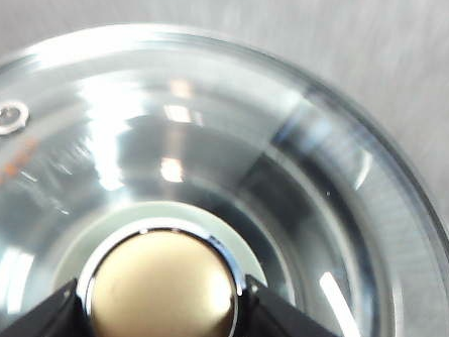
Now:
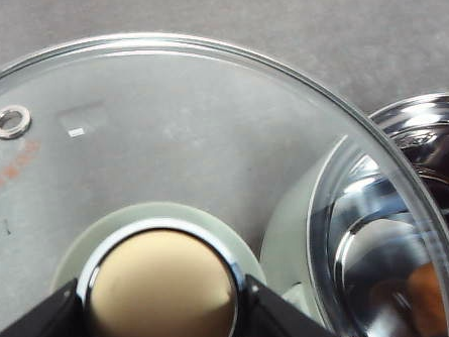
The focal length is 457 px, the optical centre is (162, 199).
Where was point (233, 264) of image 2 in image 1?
moved
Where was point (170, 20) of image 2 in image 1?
out of view
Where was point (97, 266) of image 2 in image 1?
moved
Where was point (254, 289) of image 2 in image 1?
on the gripper
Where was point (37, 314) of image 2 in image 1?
on the gripper
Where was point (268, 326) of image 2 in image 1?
on the gripper
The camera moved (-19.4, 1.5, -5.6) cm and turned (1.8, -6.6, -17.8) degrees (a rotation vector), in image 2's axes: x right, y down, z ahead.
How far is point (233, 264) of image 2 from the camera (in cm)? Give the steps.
Match in image 1: it moved, so can't triangulate
Depth ≈ 11.4 cm
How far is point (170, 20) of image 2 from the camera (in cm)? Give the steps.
Match in image 1: out of view, so can't triangulate
Depth ≈ 52.6 cm
